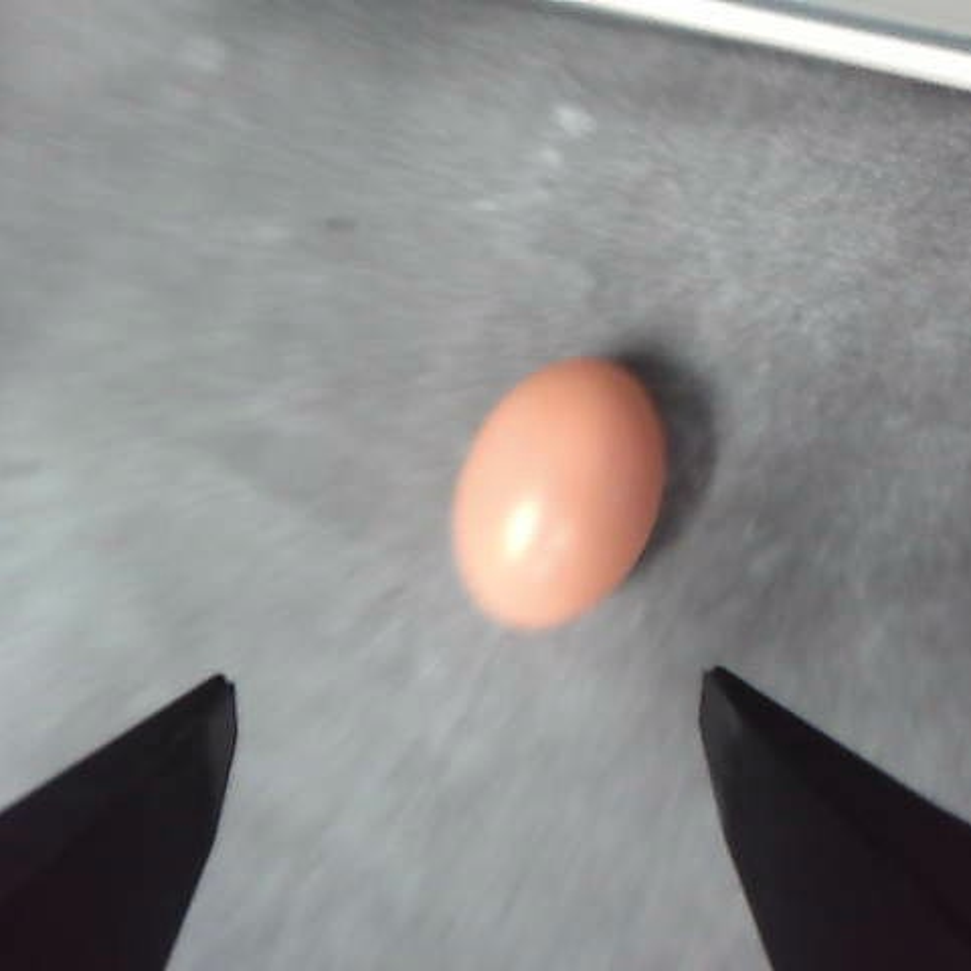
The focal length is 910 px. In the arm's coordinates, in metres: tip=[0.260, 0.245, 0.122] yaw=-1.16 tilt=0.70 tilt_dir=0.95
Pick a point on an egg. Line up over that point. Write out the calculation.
Egg: pixel (559, 494)
Spot straight below the gripper: (634, 695)
Gap right in the image ≈ -0.006 m
Gap up in the image ≈ 0.041 m
Image right, in the arm's axes = (cos(yaw), sin(yaw)) = (cos(-1.16), sin(-1.16)) = (0.399, -0.917)
Image up, in the arm's axes = (-sin(yaw), cos(yaw)) = (0.917, 0.399)
Move = gap right · image right + gap up · image up = -0.006 · (0.399, -0.917) + 0.041 · (0.917, 0.399) = (0.035, 0.022) m
Goal = tip + move = (0.260, 0.245) + (0.035, 0.022) = (0.295, 0.267) m
Length of the move = √(0.035² + 0.022²) = 0.041 m
Already lined up (within 0.02 m)? 0.041 ≥ 0.02, so no
